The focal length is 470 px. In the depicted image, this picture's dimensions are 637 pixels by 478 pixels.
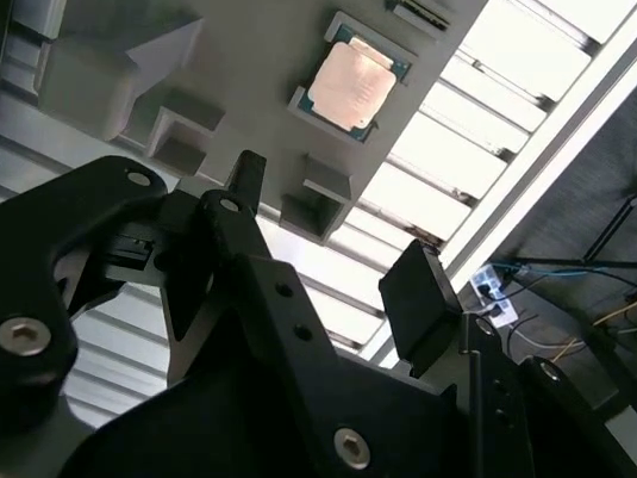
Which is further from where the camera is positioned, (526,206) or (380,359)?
(380,359)

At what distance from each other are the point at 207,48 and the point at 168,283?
8.73 inches

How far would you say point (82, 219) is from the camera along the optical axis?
3.30 inches

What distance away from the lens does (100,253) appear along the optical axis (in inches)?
3.78

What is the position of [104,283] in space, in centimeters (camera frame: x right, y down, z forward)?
(-4.6, 0.9, 9.9)

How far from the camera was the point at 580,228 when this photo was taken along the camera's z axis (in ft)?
4.264

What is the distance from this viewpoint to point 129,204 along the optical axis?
0.311 feet

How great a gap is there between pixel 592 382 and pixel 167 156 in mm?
1738

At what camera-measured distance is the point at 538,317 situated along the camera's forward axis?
4.751 ft

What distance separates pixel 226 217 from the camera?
0.106m

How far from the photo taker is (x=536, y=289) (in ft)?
4.537

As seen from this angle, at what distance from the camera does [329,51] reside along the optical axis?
0.909 feet

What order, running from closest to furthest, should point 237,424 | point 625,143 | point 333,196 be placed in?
point 237,424 < point 333,196 < point 625,143

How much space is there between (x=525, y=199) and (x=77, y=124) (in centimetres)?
29.4

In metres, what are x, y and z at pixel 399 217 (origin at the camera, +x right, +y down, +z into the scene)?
(0.060, -0.016, 0.353)

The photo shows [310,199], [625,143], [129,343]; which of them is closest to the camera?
[310,199]

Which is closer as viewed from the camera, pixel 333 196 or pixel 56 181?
pixel 56 181

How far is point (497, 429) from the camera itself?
0.080 meters

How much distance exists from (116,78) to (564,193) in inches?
51.31

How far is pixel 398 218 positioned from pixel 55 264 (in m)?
0.300

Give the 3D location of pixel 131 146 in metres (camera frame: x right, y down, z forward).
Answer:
(-0.131, -0.065, 0.325)

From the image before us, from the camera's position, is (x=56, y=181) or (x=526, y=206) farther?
(x=526, y=206)

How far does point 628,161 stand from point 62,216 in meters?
1.411
